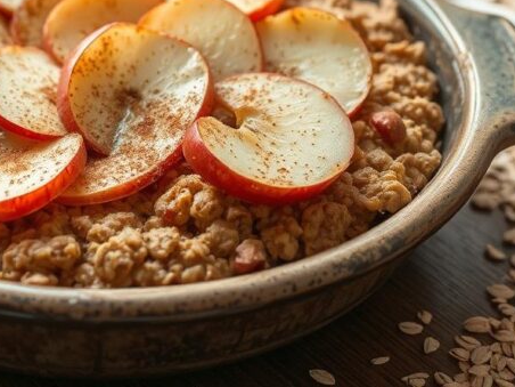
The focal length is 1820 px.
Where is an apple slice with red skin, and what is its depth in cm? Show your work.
Location: (130, 107)
Opposite edges: (95, 201), (157, 33)
Size in the image = sqrt((157 - 95)^2 + (201 - 33)^2) = 179 px
Real size ≈ 6.4 cm
Distance from the camera = focal length * real size / size in the image = 1820 * 6.4 / 179 = 65.1 cm
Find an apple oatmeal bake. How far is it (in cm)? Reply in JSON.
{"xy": [92, 106], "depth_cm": 65.3}
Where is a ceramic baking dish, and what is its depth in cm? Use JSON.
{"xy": [91, 316], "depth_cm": 56.2}
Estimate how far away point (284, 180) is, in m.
0.618
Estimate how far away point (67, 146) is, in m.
0.631
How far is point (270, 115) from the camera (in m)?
0.647
